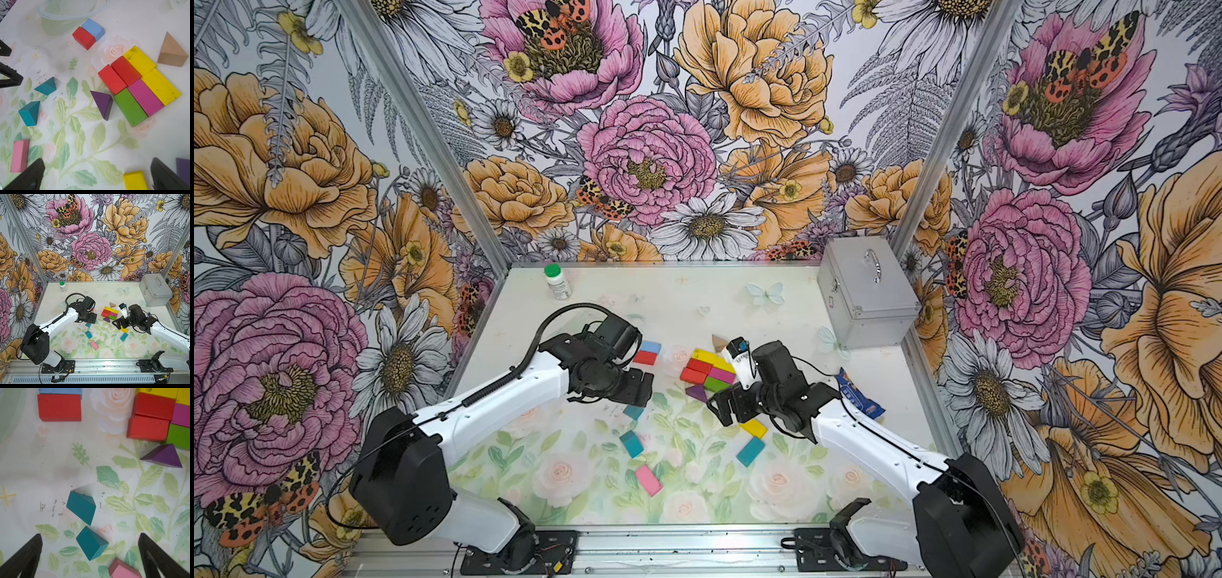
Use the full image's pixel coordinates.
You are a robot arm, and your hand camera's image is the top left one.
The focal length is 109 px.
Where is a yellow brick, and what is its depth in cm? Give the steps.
Position in the image: (135, 182)
Opposite edges: (125, 186), (145, 181)
Size in the image = √((145 - 125)² + (186 - 181)²) = 21 px
Actual size ≈ 2.9 cm
Depth = focal length × actual size / size in the image = 109 × 2.9 / 21 = 15.1 cm
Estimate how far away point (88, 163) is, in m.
0.201
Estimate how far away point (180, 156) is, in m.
0.163
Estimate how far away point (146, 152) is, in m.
0.178
